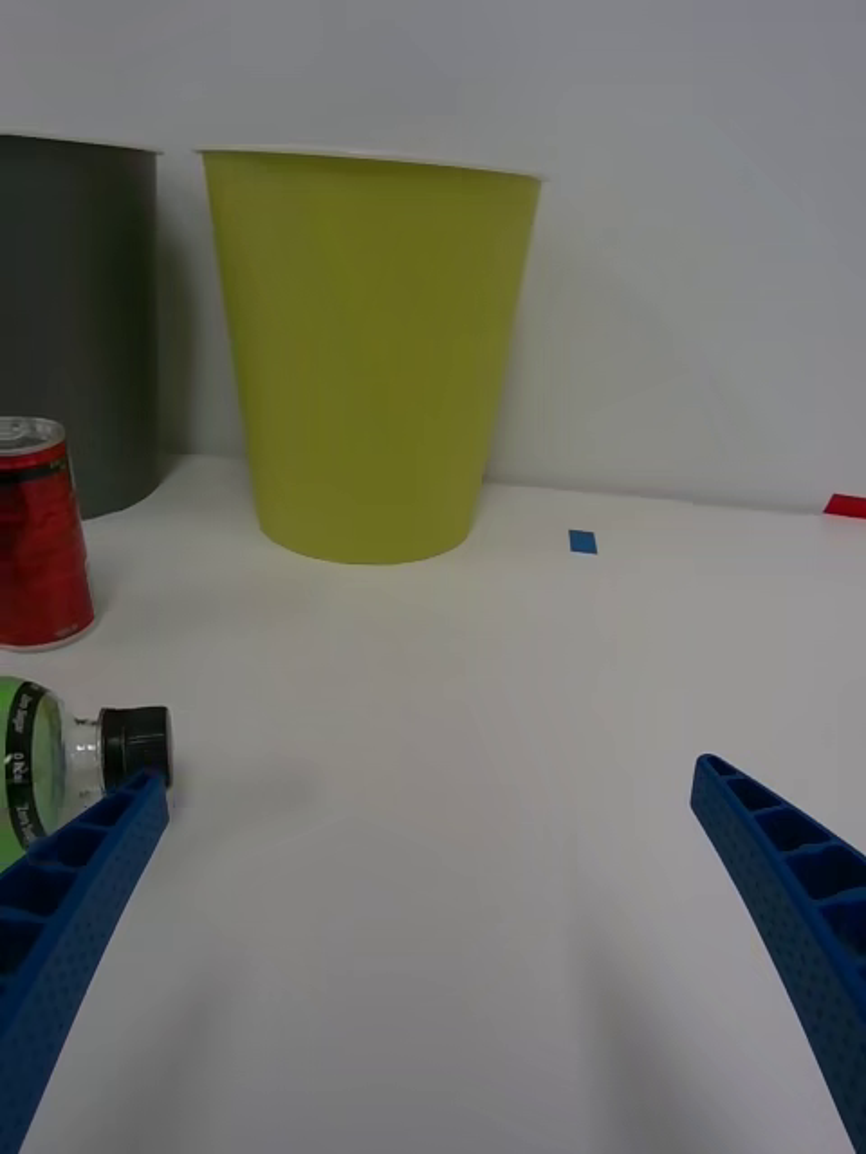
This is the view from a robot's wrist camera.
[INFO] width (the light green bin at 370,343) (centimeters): 16.7
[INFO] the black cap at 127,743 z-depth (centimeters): 24.1
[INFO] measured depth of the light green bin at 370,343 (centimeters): 38.0
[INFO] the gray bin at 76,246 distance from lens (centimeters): 40.0
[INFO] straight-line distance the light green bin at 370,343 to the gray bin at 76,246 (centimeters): 18.2
